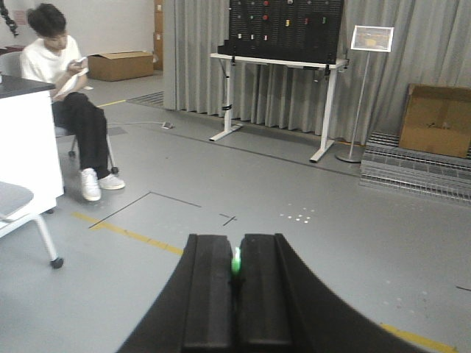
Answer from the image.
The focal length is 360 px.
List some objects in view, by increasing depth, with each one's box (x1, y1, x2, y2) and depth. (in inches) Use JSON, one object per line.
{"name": "gray chair", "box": [0, 181, 63, 269], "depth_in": 56.5}
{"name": "white standing desk", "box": [0, 75, 63, 219], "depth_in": 76.4}
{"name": "gray chair", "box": [0, 51, 119, 174], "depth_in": 90.8}
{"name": "brown cardboard box", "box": [399, 85, 471, 157], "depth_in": 108.2}
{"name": "metal grille platform", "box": [360, 132, 471, 205], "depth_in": 109.9}
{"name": "metal sign stand", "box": [336, 26, 394, 163], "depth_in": 111.8}
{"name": "black tool board", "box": [218, 0, 344, 64], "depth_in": 114.3}
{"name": "gray curtain", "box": [165, 0, 471, 143], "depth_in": 124.1}

